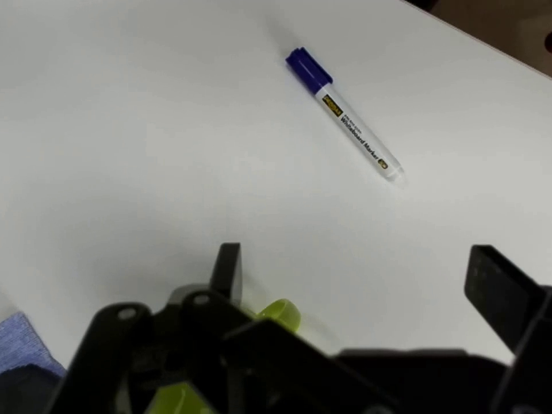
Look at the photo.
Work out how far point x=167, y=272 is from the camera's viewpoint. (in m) 0.361
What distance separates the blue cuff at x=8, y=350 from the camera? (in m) 0.359
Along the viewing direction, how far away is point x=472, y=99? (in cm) 34.3
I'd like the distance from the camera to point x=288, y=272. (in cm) 35.6
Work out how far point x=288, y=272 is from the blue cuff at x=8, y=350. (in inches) 9.7
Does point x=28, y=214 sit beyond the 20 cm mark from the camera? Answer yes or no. Yes.
